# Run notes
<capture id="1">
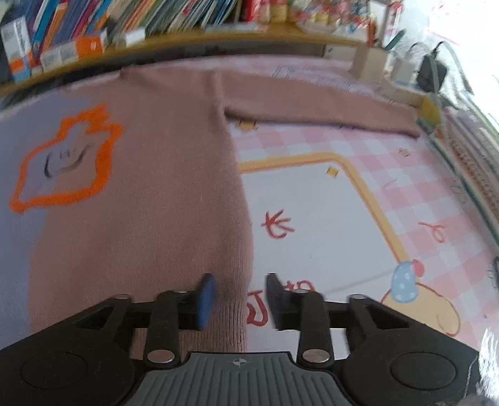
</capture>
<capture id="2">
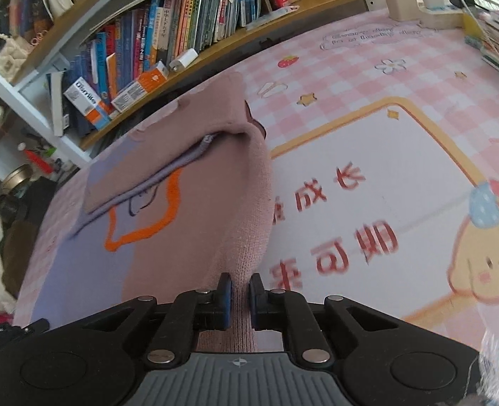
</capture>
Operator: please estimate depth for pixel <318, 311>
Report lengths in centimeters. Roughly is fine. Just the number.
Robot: 8
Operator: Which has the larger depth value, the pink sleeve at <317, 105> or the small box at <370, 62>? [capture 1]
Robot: small box
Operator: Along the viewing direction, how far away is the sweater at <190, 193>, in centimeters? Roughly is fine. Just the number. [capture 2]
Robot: 24
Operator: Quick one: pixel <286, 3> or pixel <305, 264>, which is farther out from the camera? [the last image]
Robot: pixel <286, 3>
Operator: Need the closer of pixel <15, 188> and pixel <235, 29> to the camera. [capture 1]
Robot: pixel <15, 188>
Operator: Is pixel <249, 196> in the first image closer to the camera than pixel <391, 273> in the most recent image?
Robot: No.
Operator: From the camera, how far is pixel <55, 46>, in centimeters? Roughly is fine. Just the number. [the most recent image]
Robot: 45
